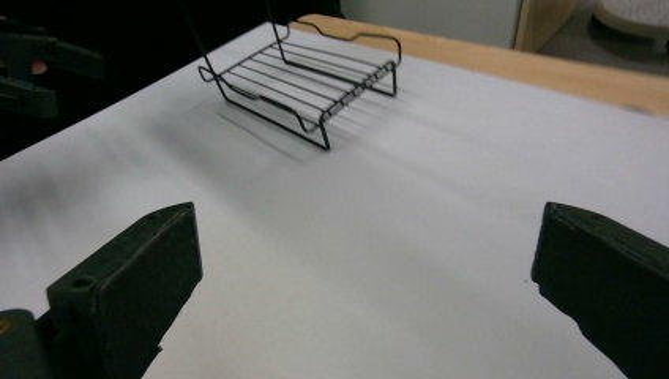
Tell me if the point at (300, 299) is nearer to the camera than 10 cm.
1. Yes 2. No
2
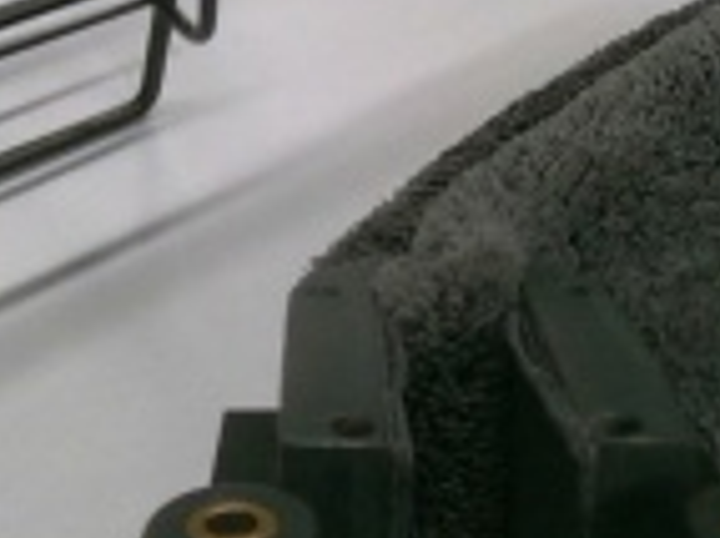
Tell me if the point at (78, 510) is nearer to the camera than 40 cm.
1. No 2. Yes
2
